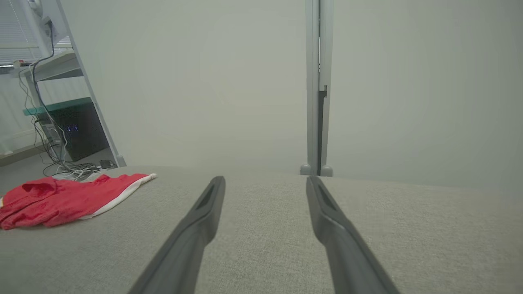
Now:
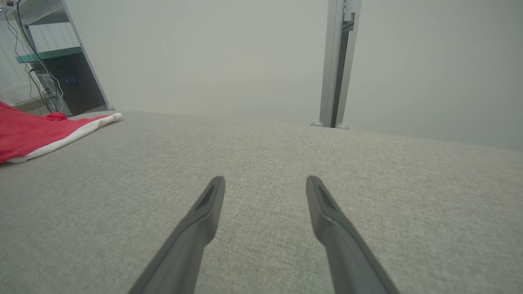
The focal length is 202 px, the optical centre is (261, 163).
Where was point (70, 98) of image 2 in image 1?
[72, 145]
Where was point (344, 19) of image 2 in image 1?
[319, 89]
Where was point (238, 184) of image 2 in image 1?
[261, 227]
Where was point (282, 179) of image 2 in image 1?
[288, 222]
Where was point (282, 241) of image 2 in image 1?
[294, 259]
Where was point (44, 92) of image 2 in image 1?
[46, 140]
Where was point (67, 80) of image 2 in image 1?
[70, 129]
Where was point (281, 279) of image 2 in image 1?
[296, 278]
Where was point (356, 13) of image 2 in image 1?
[328, 86]
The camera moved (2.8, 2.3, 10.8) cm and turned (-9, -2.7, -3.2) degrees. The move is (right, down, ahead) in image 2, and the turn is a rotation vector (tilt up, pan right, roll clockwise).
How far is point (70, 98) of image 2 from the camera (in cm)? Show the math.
Match in image 1: (72, 145)
Lens distortion: too large to triangulate
Depth by eye ~ 149.1 cm
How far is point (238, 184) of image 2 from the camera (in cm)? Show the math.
Match in image 1: (261, 227)
Lens distortion: small
Corrected for the turn = (261, 227) rotated by (9, 2.7, 3.2) degrees = (268, 194)
Parallax in x = 268 - 238 = 30 px
Pixels from centre = 268 - 261 = 7 px
Depth = (focal length * move right - pixels from centre * move ahead) / parallax = (202 * 2.8 - 7 * 10.8) / 30 = (565.6 - 75.6) / 30 = 490 / 30 = 16.3 cm
